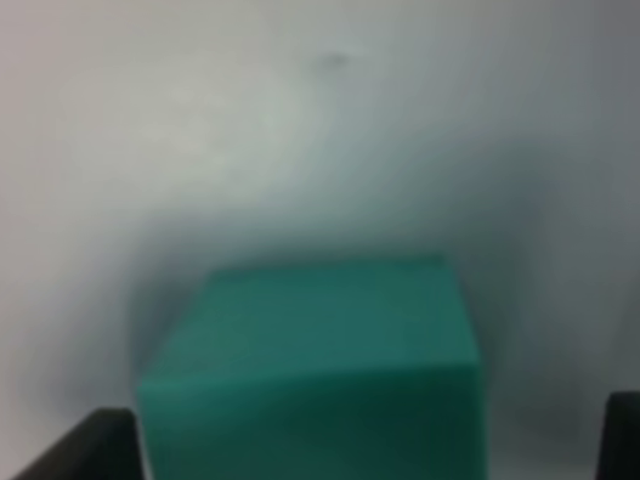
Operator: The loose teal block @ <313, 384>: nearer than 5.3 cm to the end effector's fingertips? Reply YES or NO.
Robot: YES
